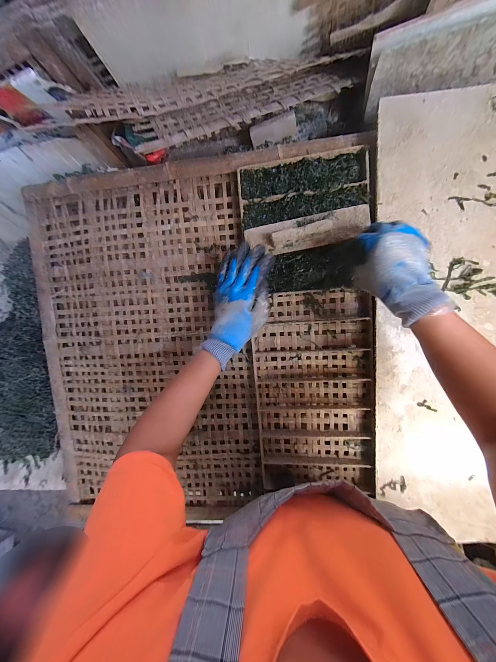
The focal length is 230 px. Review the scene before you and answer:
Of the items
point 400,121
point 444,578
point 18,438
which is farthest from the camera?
point 18,438

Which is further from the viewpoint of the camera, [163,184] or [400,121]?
[163,184]

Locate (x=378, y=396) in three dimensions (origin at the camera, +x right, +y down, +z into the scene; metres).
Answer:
(0.246, 0.124, 0.432)

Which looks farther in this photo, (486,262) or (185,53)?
(185,53)

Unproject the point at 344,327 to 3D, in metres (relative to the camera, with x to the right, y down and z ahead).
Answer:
(0.193, -0.007, 0.455)

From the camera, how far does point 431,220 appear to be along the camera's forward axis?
38.7cm

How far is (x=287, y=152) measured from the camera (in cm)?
42.5

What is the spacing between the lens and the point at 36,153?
51.6 cm

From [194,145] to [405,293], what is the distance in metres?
0.594

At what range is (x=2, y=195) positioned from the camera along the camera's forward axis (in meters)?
0.611

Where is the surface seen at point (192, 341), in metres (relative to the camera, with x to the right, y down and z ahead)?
(-0.121, 0.022, 0.497)

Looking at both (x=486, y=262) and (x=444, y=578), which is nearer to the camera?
(x=444, y=578)

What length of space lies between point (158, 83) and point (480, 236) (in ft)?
2.253

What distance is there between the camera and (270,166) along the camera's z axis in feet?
1.401

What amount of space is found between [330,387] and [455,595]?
1.076 feet

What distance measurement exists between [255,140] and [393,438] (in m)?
0.681

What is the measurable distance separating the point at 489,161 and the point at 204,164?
1.588 feet

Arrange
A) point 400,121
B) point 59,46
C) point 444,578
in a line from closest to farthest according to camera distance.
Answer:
point 444,578, point 400,121, point 59,46

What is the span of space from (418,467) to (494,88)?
2.109 ft

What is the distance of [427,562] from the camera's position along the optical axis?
0.178m

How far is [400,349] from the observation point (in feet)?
1.373

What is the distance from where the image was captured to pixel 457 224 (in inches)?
15.17

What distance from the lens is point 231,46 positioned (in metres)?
0.462
